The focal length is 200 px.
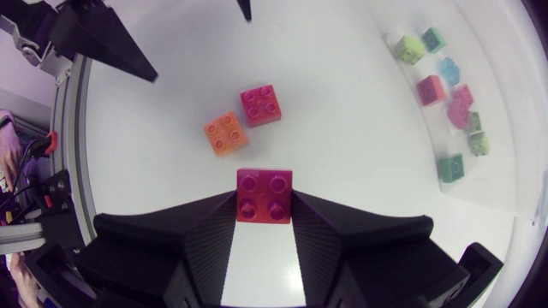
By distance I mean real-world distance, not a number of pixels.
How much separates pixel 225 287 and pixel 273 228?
92mm

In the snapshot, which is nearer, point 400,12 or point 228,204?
point 228,204

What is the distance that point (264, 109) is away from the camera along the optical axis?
17.4 centimetres

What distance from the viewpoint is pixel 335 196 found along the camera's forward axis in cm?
17.8

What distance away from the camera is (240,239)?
17.5 cm

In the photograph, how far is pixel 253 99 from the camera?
0.568 feet

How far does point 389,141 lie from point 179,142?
0.23 meters

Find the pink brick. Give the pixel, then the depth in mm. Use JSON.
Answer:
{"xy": [263, 196], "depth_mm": 101}

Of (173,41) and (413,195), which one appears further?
(173,41)

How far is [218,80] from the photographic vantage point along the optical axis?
0.20 meters

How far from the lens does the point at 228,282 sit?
0.17 m

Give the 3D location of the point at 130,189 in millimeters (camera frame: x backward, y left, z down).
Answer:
(-186, 161, 54)

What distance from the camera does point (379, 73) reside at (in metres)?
0.20

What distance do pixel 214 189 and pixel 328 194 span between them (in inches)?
4.39

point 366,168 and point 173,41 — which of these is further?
point 173,41

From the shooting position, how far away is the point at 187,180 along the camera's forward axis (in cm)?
18.5

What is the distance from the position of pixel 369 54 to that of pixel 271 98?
14.4 cm

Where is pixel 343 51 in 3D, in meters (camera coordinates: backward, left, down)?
(-0.201, -0.092, -0.110)
